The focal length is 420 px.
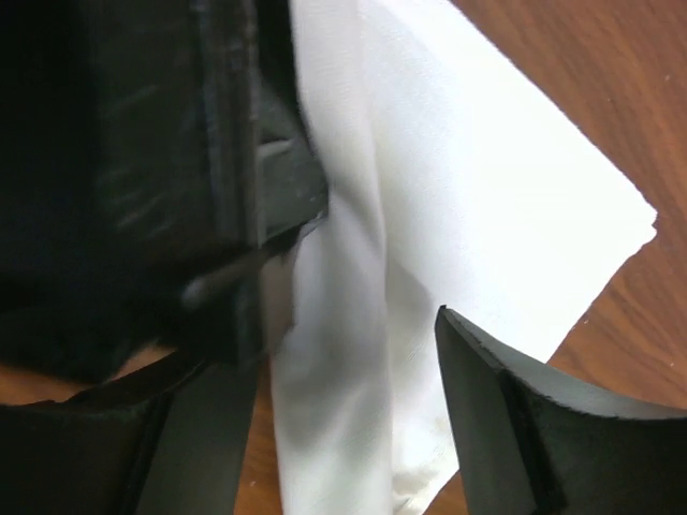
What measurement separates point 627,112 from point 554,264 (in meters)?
0.065

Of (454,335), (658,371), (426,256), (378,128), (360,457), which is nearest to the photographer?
(454,335)

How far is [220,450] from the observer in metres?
0.101

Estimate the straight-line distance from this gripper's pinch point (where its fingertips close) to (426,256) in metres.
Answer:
0.040

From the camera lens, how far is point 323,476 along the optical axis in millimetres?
190

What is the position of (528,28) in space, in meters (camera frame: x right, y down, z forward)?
(0.061, -0.081, 0.144)

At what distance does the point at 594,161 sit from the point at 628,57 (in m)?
0.038

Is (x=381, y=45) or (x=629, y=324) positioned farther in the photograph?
(x=629, y=324)

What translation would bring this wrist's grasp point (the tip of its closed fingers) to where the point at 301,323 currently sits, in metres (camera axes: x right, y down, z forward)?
(-0.018, 0.005, 0.015)

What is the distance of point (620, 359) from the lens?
0.206m

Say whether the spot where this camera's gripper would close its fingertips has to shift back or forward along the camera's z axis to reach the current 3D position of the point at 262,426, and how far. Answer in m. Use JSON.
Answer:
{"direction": "forward", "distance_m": 0.031}

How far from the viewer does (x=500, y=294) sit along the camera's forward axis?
0.178 meters

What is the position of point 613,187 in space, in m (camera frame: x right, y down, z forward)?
(0.107, -0.031, 0.170)

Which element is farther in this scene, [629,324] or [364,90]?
[629,324]

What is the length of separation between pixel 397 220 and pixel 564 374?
0.281ft

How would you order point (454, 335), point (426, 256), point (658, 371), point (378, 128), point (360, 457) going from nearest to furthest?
point (454, 335), point (378, 128), point (426, 256), point (360, 457), point (658, 371)

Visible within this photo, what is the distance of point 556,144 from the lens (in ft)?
0.524

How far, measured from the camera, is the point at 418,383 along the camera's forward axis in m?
0.184

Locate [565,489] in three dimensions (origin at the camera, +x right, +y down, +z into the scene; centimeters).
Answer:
(3.2, 3.4, 6.3)

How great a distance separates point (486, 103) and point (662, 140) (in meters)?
0.080

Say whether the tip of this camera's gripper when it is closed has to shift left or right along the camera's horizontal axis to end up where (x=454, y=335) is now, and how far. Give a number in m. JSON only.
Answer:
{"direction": "right", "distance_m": 0.031}

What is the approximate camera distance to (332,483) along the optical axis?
0.630ft

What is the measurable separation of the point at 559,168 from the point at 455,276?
0.190ft

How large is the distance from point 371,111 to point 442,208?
0.147ft

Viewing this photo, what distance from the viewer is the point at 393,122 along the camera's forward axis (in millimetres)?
146

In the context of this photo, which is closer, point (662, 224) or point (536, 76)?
point (536, 76)

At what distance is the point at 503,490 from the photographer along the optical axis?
0.083m
